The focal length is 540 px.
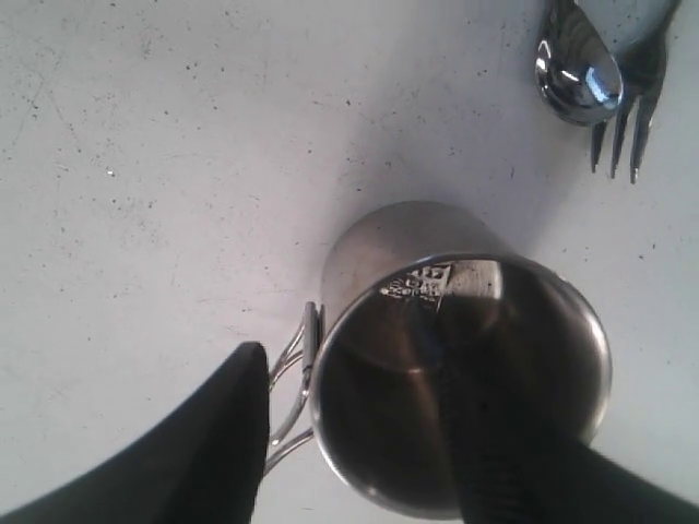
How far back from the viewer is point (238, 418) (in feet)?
0.34

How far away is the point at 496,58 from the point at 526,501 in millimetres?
155

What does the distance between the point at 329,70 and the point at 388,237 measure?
66 millimetres

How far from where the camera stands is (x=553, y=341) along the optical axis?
176 millimetres

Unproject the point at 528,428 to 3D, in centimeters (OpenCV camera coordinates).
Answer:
(2.7, 2.9, 8.3)

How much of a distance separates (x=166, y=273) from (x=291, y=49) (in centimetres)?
9.8

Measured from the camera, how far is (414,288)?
0.685 ft

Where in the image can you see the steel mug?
(426, 246)

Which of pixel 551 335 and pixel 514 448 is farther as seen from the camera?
pixel 551 335

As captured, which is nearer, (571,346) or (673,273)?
(571,346)

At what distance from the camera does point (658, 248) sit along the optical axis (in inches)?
8.57

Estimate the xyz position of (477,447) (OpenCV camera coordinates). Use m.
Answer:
(0.025, 0.040, 0.103)

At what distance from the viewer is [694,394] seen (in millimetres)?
238

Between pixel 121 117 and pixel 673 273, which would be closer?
pixel 121 117

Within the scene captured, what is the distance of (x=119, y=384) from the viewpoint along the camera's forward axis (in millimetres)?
223

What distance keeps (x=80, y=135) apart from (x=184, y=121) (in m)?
0.04

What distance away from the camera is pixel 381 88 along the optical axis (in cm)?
19.5

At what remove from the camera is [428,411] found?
182mm
